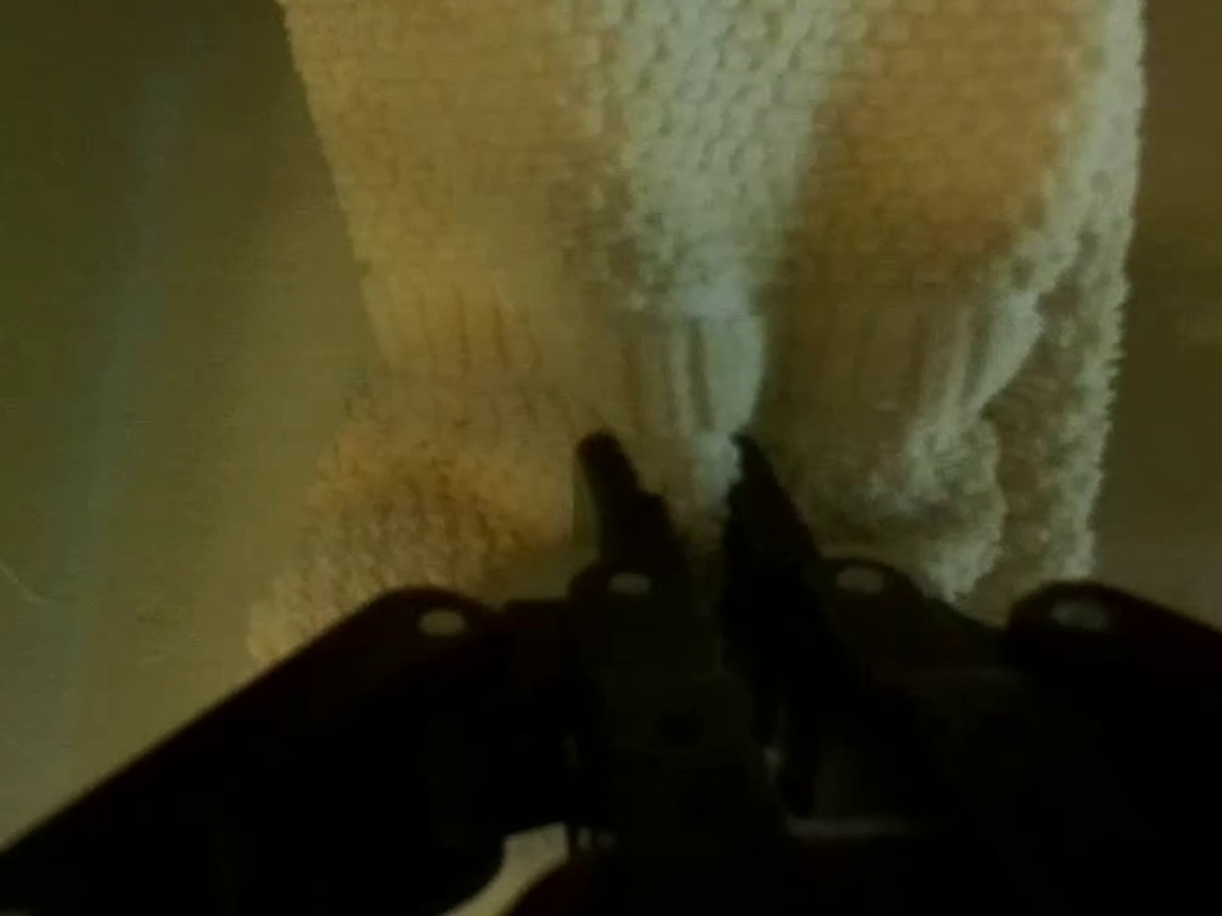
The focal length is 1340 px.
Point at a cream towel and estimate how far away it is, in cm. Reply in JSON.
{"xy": [714, 2], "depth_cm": 14.7}
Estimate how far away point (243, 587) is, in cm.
45.9
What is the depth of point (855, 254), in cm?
16.0
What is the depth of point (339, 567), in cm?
16.9
